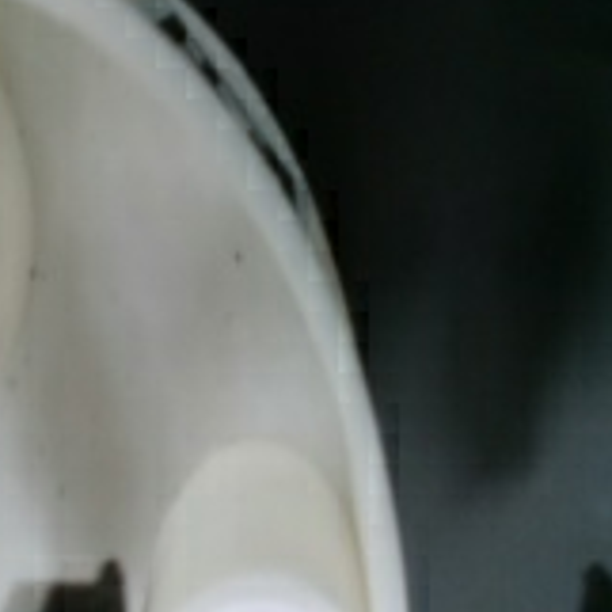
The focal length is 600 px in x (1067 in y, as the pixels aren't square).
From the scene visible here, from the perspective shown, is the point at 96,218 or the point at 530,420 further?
the point at 530,420

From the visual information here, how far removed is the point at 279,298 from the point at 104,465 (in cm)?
2.8

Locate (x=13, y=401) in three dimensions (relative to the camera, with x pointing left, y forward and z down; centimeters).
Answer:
(4.0, 8.3, 0.7)

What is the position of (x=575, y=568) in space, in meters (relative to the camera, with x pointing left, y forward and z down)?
(-0.047, 0.105, 0.026)

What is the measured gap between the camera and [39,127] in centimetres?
7.8

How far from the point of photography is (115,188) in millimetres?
79

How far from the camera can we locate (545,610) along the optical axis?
106 millimetres

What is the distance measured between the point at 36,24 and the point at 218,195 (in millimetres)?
25

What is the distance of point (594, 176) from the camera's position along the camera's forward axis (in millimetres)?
94

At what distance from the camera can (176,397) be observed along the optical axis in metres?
0.08

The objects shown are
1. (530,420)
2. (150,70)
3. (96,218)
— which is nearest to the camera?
(150,70)

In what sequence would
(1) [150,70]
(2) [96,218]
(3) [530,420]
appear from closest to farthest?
(1) [150,70] < (2) [96,218] < (3) [530,420]

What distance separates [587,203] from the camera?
0.309 ft

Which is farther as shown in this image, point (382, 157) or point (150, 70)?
point (382, 157)

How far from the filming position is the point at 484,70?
0.295 ft

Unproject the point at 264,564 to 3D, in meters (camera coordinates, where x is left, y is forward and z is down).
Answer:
(0.005, 0.068, 0.017)

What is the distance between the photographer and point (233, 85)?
8.7cm

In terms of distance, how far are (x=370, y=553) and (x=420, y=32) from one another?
45mm

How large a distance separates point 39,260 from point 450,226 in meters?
0.06

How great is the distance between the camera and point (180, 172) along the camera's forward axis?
3.10 inches

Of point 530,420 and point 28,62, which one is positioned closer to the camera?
point 28,62

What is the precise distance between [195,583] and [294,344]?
23 millimetres
